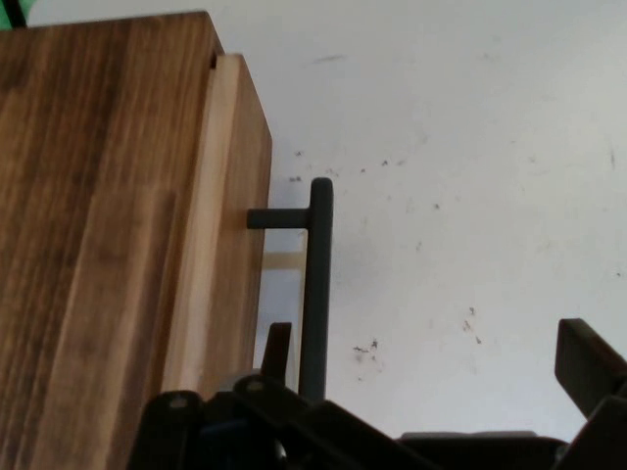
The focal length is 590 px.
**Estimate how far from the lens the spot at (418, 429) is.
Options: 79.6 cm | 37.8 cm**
37.8 cm

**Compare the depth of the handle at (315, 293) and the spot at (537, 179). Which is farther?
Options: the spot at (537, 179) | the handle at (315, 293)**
the spot at (537, 179)

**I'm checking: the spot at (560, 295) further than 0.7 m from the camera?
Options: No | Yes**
No

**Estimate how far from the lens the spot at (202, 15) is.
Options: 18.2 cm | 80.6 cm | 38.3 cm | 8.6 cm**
38.3 cm

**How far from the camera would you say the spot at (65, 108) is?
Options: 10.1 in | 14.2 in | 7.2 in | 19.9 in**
14.2 in

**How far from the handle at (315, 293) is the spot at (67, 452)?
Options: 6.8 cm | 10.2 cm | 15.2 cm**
15.2 cm

